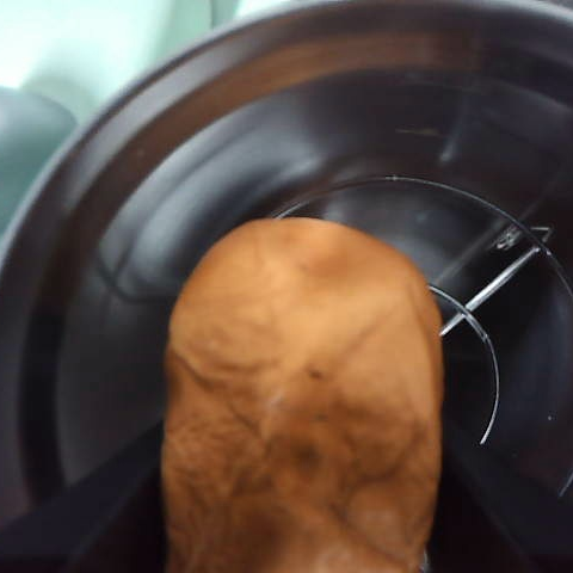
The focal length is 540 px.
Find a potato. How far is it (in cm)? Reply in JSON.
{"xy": [302, 400], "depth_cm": 7.9}
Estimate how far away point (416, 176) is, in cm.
15.6
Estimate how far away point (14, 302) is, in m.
0.11
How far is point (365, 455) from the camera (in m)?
0.08
